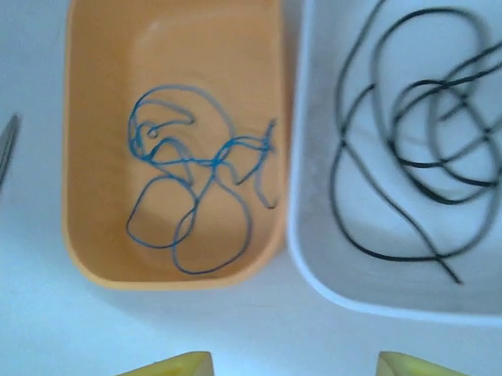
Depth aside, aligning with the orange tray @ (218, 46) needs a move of 6.3 centimetres to the left and 6.9 centimetres up.
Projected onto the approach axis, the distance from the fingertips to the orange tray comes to 28.3 centimetres.
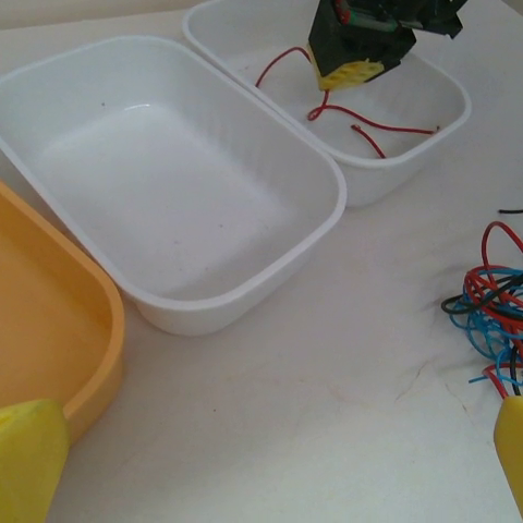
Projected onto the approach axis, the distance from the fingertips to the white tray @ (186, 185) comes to 26.7 centimetres.
